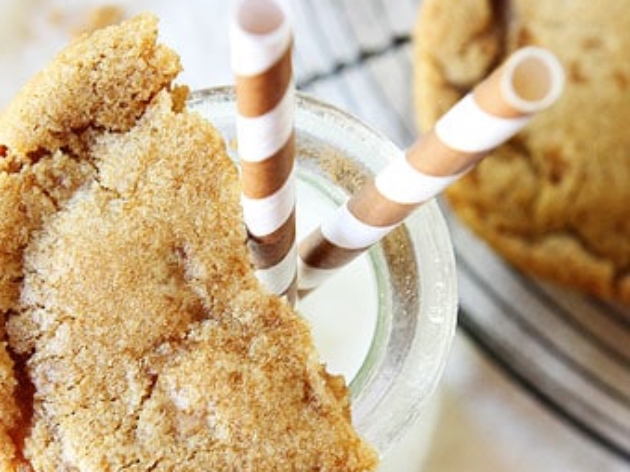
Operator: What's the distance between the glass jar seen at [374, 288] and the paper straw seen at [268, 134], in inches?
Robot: 3.4
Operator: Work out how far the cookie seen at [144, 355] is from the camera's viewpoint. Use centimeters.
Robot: 33.5
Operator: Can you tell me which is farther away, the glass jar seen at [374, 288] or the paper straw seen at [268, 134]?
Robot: glass jar
